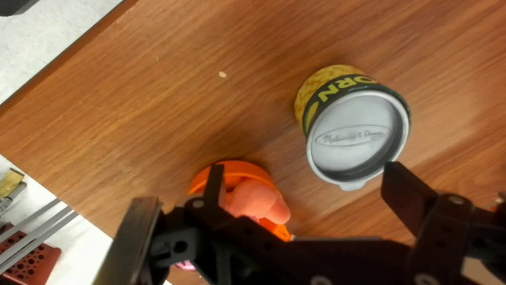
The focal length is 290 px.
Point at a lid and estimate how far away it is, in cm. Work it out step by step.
Position in the image: (357, 137)
Opposite edges: (318, 174), (397, 99)
Size in the image = sqrt((397 - 318)**2 + (174 - 99)**2) = 109 px
Physical size ~ 6.5 cm
Depth = focal length * physical size / size in the image = 290 * 6.5 / 109 = 17.3 cm
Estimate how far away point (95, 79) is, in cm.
21.3
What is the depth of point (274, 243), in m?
0.086
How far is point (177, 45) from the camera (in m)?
0.205
